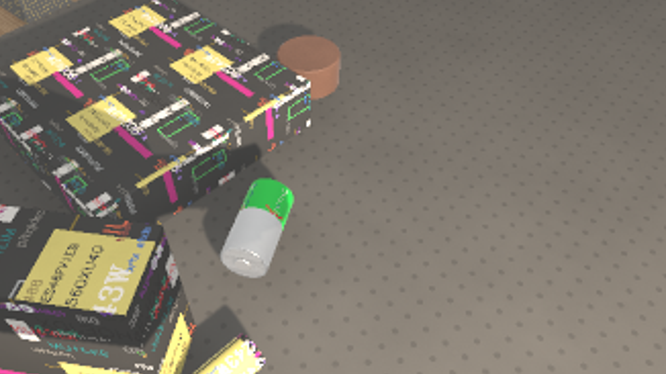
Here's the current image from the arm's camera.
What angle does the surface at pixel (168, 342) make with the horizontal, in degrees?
roughly 90 deg

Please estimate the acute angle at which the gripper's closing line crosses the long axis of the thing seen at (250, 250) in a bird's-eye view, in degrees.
roughly 74 deg

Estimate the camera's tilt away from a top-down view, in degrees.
roughly 42 deg

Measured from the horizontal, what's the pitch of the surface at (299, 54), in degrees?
roughly 0 deg

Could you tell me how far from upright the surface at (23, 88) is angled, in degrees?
roughly 90 deg

